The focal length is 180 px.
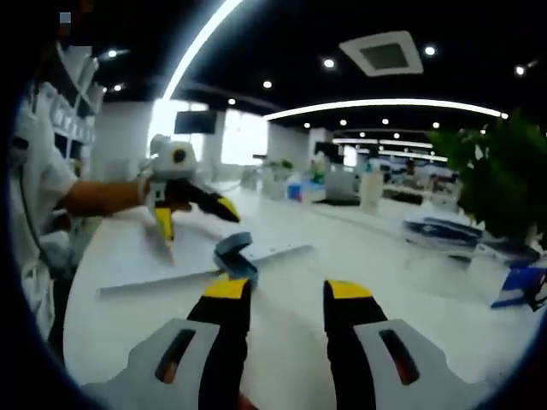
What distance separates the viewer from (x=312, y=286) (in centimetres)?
17.0

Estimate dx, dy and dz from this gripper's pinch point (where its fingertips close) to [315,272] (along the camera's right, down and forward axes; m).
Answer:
(0.027, 0.031, 0.071)

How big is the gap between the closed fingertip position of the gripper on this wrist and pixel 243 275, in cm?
5.4

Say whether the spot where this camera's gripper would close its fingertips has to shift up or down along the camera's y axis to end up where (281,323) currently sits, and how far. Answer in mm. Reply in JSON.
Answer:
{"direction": "down", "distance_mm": 41}

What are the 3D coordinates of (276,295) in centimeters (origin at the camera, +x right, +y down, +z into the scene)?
(-0.6, 9.1, 15.2)

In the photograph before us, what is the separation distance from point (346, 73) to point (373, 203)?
10.832 ft

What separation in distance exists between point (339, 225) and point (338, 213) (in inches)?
4.70

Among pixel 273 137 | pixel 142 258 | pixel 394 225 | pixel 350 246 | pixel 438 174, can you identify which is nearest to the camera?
pixel 142 258

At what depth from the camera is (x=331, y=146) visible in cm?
396.9

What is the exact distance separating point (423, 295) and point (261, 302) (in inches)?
6.79

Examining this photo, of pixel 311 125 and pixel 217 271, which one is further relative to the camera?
pixel 311 125

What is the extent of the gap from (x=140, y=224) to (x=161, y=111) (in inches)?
182.70

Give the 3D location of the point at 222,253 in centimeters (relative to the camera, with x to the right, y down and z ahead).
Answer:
(-5.8, 5.2, 16.2)

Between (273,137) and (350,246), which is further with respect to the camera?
(273,137)

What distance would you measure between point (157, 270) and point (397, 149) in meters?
6.081

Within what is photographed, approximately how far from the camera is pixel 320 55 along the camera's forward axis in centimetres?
225.1

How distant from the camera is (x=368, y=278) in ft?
0.593

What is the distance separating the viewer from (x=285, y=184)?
0.710 meters

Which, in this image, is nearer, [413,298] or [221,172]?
[413,298]

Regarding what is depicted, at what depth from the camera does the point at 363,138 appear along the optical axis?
491.3cm

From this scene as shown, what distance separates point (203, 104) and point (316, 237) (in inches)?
196.06

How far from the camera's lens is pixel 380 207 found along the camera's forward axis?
0.657 m

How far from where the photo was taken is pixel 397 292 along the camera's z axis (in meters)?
0.147

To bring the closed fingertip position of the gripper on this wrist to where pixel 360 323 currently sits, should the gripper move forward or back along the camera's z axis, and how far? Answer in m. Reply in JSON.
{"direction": "back", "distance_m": 0.071}

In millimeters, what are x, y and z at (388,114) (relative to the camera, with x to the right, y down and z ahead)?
(2892, -2337, 4003)

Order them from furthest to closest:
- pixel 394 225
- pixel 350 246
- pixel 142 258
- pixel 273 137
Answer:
pixel 273 137, pixel 394 225, pixel 350 246, pixel 142 258

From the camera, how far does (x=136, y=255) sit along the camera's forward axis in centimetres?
16.9
